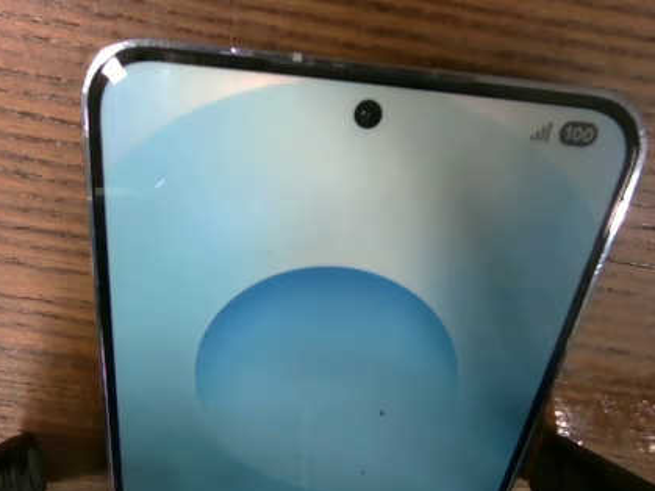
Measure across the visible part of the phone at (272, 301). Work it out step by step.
Actual size ≈ 7.6 cm
Edge pixels: (97, 301), (583, 301)
Size in pixels = 583 - 97 = 486 px
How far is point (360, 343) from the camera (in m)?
0.078
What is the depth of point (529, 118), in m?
0.067
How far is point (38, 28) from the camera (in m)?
0.066
